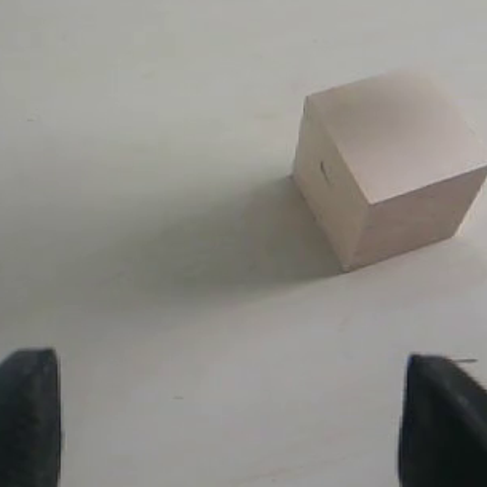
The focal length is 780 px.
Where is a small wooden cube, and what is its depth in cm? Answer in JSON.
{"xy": [391, 168], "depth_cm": 42.5}
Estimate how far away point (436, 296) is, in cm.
47.0
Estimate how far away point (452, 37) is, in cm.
59.2
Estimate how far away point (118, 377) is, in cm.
43.3
